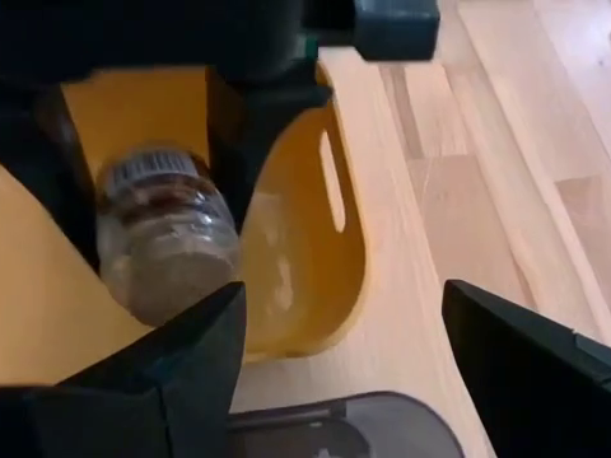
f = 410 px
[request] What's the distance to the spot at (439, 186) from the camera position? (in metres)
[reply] Looks like 0.266 metres.
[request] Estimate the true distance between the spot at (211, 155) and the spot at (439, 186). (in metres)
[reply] About 0.165 metres apart.
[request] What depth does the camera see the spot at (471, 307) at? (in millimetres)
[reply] I'd estimate 91 millimetres.
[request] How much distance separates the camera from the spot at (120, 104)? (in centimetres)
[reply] Close to 21.0 centimetres.
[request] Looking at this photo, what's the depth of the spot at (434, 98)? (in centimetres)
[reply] That's 29.5 centimetres.
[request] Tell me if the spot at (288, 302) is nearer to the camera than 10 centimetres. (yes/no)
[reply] no
